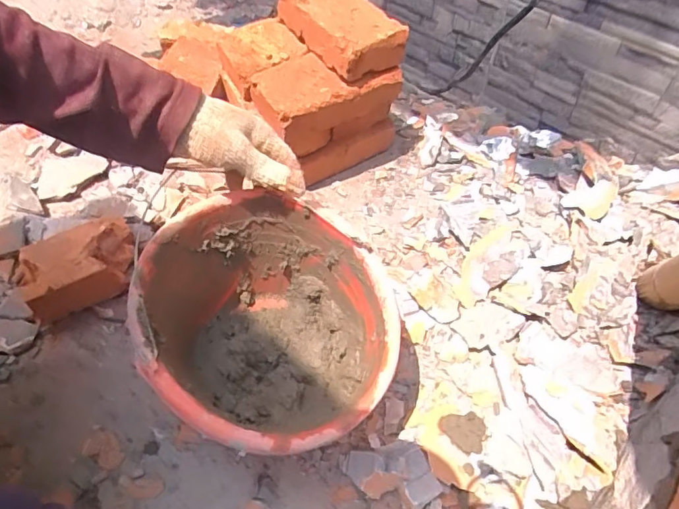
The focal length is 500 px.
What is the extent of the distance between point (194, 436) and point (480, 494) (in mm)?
307

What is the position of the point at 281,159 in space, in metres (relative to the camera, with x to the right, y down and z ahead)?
(-0.058, -0.095, 0.499)

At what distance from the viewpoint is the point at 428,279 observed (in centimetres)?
64.9

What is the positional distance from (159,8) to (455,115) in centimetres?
76.6

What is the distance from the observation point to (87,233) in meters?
0.64

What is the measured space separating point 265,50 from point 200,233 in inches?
14.05

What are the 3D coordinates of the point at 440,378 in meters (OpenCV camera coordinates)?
(0.119, 0.147, 0.590)

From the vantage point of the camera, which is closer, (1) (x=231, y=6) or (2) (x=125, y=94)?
(2) (x=125, y=94)

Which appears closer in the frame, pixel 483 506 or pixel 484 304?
pixel 483 506

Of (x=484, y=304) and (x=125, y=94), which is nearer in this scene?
(x=125, y=94)

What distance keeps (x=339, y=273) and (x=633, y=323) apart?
37.1cm

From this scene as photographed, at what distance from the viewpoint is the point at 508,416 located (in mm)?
548

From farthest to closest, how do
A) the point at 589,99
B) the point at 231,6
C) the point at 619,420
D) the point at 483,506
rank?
the point at 231,6
the point at 589,99
the point at 619,420
the point at 483,506

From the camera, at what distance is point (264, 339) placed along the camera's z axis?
562 mm

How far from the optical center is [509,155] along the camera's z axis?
2.624 ft

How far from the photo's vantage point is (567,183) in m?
0.74

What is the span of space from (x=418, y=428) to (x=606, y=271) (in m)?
0.33

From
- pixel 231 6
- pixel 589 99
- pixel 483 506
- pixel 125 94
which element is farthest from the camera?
pixel 231 6

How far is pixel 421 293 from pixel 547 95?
425 millimetres

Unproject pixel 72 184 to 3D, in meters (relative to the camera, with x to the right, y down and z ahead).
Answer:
(-0.412, -0.108, 0.771)

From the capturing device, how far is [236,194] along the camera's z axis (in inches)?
20.02

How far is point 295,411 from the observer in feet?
1.62

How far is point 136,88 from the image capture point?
409 millimetres
